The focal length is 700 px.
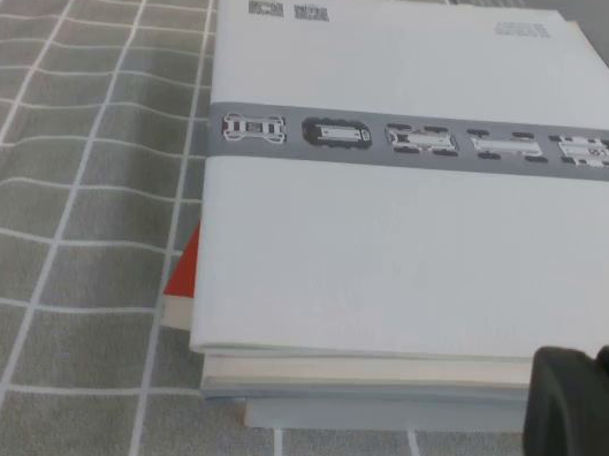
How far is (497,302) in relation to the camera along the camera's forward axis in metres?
0.24

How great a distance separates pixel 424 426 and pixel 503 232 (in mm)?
79

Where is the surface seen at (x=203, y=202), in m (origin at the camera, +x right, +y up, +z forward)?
(-0.038, 0.010, 0.261)

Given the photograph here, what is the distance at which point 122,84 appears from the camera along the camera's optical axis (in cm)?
43.2

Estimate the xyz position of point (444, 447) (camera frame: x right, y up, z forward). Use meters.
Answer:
(0.051, -0.080, 0.252)

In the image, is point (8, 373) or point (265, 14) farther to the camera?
point (265, 14)

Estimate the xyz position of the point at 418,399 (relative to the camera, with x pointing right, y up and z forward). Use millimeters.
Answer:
(36, -55, 221)

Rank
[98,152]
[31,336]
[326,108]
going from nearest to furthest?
1. [31,336]
2. [326,108]
3. [98,152]

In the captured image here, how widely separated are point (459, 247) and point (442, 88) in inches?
4.81

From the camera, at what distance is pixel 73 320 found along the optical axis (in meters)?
0.28

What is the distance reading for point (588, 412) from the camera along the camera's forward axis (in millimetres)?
83

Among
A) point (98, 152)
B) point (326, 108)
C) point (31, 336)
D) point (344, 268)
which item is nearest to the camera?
point (344, 268)

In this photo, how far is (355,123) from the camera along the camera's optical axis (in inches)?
12.43

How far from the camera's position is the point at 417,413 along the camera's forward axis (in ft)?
0.81

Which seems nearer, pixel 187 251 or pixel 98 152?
pixel 187 251

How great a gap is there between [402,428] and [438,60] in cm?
20.6

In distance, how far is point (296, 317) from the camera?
0.22 metres

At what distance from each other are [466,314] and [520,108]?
151 mm

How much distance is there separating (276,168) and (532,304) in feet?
0.37

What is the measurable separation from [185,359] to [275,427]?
46 mm

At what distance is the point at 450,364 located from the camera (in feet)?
0.71

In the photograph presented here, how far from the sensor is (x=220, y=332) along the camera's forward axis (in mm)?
215
